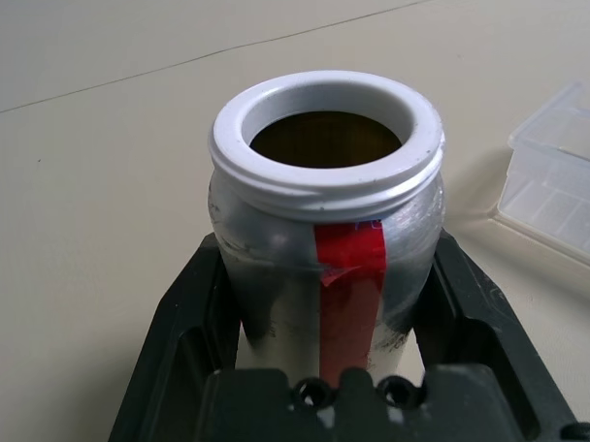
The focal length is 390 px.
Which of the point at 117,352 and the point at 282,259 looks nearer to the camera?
the point at 282,259

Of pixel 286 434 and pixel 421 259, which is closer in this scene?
pixel 286 434

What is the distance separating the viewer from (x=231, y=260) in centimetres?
8.1

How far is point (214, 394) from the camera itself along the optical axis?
0.200ft

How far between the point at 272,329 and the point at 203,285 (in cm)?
1.8

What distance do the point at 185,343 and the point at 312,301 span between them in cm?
2.6

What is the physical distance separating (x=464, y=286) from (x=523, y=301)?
11.4 cm

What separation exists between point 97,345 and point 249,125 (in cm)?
12.8

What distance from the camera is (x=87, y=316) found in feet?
0.56

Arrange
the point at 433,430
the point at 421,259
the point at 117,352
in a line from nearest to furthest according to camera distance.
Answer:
the point at 433,430, the point at 421,259, the point at 117,352

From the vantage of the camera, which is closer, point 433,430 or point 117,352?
point 433,430

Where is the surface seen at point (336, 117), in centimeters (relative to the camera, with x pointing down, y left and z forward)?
(-2.5, -1.0, 9.1)

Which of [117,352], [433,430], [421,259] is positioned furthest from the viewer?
[117,352]

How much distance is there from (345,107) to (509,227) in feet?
0.51

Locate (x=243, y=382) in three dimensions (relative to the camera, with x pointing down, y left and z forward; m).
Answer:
(0.027, 0.009, 0.063)

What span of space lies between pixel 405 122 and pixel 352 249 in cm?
3.0

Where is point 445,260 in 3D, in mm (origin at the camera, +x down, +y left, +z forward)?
(9, -35, 89)

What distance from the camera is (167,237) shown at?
0.20m

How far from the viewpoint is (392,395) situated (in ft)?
0.21

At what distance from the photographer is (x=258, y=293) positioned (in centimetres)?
8.0

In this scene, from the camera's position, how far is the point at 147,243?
7.91 inches

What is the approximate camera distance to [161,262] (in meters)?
0.19

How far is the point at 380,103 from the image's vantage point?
0.272ft
